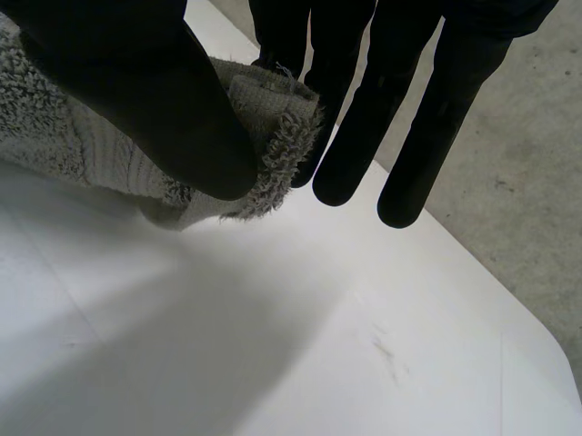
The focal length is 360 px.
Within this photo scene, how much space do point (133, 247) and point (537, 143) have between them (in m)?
0.55

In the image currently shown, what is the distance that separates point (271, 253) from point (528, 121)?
461 mm

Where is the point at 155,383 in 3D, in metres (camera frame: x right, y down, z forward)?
(-0.057, 0.072, 0.152)

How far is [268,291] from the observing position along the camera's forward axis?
233 millimetres

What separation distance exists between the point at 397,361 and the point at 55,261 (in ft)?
0.75

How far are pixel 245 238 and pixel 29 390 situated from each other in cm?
15.0

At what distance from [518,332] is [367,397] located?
0.34 m

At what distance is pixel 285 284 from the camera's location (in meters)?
0.25

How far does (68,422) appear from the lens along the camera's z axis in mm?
128

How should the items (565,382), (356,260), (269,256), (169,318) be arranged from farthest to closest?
(565,382), (356,260), (269,256), (169,318)

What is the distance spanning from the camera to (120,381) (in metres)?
0.14

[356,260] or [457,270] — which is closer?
[356,260]

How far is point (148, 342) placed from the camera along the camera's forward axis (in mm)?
162

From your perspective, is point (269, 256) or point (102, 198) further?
point (269, 256)

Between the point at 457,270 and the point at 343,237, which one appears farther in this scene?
the point at 457,270

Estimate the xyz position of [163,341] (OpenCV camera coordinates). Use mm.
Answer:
(-58, 59, 166)

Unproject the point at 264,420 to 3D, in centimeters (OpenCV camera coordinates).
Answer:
(-1.1, 9.8, 16.9)

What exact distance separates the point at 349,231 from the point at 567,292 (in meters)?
0.40

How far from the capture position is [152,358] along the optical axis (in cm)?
15.8

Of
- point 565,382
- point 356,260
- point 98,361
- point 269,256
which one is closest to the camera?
point 98,361

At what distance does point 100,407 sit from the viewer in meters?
0.14

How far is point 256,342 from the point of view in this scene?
199 millimetres

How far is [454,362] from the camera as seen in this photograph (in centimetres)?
30.7
